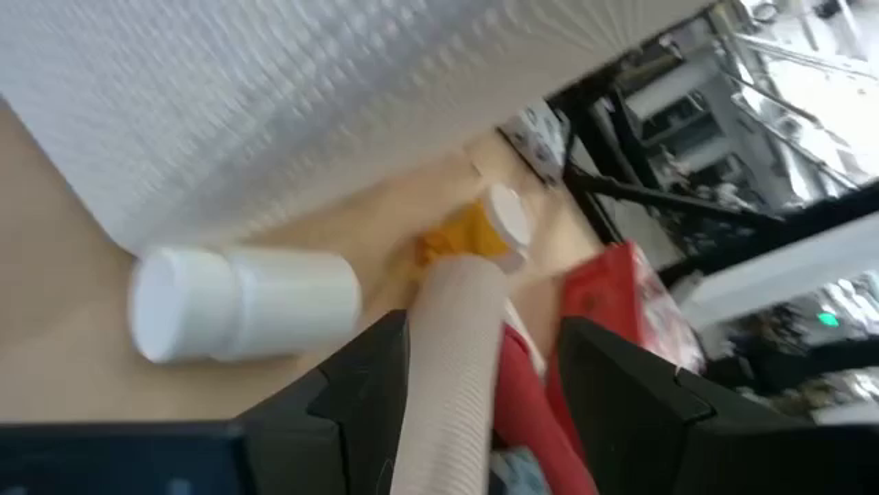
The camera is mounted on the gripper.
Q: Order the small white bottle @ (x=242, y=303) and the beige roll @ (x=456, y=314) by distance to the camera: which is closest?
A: The small white bottle
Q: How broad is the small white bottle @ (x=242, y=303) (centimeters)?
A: 4.1 cm
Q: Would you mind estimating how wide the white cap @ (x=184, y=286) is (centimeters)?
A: 4.0 cm
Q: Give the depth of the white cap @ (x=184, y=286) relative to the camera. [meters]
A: 0.147 m
